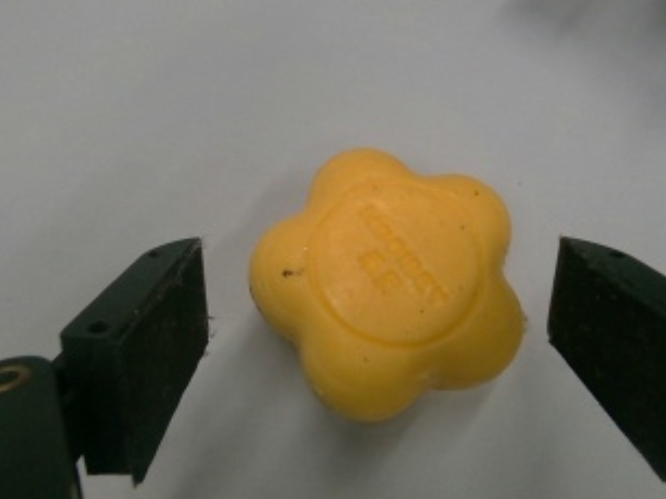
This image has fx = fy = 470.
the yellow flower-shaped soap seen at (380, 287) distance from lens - 10.0 cm
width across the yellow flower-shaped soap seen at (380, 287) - 5.9 cm
